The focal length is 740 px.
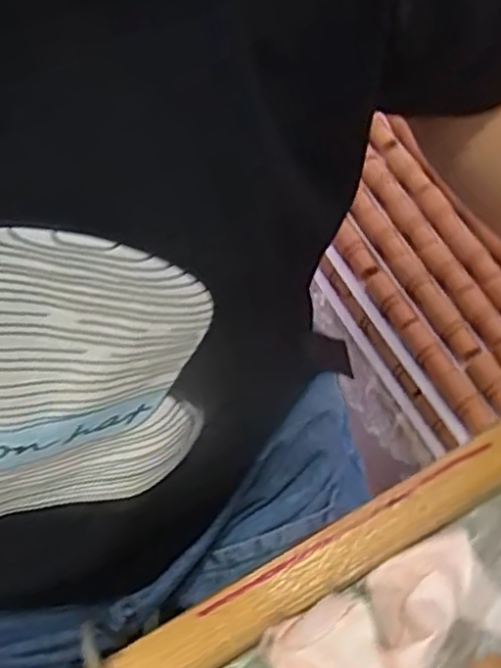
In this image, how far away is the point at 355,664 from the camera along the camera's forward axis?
1.070ft

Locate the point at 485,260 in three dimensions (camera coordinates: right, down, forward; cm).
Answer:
(22.2, -7.0, 69.4)

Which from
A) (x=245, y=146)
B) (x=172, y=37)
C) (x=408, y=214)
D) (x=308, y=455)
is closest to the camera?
(x=172, y=37)

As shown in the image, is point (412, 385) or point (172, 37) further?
point (412, 385)

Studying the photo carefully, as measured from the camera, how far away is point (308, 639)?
333 mm

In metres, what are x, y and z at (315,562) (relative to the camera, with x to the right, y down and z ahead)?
(0.032, 0.112, 0.361)

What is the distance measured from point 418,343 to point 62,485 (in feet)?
1.366

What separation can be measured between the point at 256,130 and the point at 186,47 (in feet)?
0.115

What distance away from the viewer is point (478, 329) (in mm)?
657

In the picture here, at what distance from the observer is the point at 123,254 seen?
0.225 metres

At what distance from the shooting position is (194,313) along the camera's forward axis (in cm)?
25.0

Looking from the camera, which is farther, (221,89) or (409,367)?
(409,367)

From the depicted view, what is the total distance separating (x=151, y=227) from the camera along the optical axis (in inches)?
8.83

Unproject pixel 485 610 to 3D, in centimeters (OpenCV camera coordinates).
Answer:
(11.9, 14.0, 36.8)

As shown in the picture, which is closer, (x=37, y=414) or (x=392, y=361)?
(x=37, y=414)

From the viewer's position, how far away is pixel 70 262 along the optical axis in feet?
0.721

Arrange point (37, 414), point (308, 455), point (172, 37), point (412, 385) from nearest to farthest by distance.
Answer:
point (172, 37), point (37, 414), point (308, 455), point (412, 385)

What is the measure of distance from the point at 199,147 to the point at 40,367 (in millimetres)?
86

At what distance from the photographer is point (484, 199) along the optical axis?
0.388 metres

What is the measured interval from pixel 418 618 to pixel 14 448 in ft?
0.692

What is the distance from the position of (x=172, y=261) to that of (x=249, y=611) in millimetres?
196

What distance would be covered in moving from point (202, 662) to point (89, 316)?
19.2 centimetres

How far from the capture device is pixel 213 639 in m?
0.346
